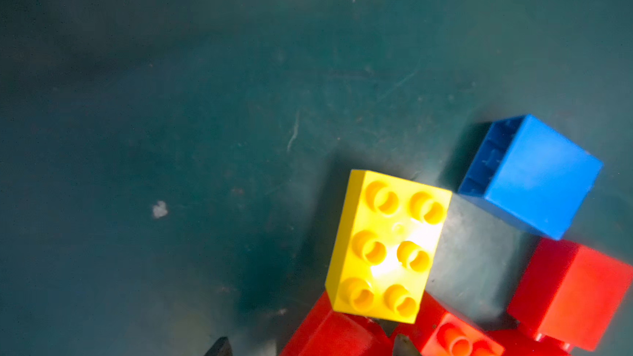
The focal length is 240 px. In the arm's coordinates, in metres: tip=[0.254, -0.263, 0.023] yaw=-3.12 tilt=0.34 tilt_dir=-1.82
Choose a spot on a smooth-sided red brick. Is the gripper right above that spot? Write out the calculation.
Smooth-sided red brick: at (325, 354)
Where the gripper would land: (312, 330)
Offset right in the image ~ 0.004 m
Offset up in the image ~ -0.006 m
Image right, in the arm's axes = (cos(yaw), sin(yaw)) = (cos(-3.12), sin(-3.12)) = (-1.000, -0.022)
Image up, in the arm's axes = (-sin(yaw), cos(yaw)) = (0.022, -1.000)
Move = offset right * image right + offset up * image up = 0.004 * (-1.000, -0.022) + (-0.006) * (0.022, -1.000) = (-0.004, 0.006) m
Target = tip + move = (0.254, -0.263) + (-0.004, 0.006) = (0.250, -0.257) m
Length of the move = sqrt((-0.004)**2 + 0.006**2) = 0.007 m
Lined up (within 0.02 m)? 0.007 < 0.02, so yes
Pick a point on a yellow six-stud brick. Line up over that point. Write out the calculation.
Yellow six-stud brick: at (387, 246)
Where the gripper would land: (312, 330)
Offset right in the image ~ 0.026 m
Offset up in the image ~ 0.033 m
Image right, in the arm's axes = (cos(yaw), sin(yaw)) = (cos(-3.12), sin(-3.12)) = (-1.000, -0.022)
Image up, in the arm's axes = (-sin(yaw), cos(yaw)) = (0.022, -1.000)
Move = offset right * image right + offset up * image up = 0.026 * (-1.000, -0.022) + 0.033 * (0.022, -1.000) = (-0.025, -0.034) m
Target = tip + move = (0.254, -0.263) + (-0.025, -0.034) = (0.229, -0.297) m
Length of the move = sqrt((-0.025)**2 + (-0.034)**2) = 0.042 m
Lined up already (within 0.02 m)? 0.042 >= 0.02, so no
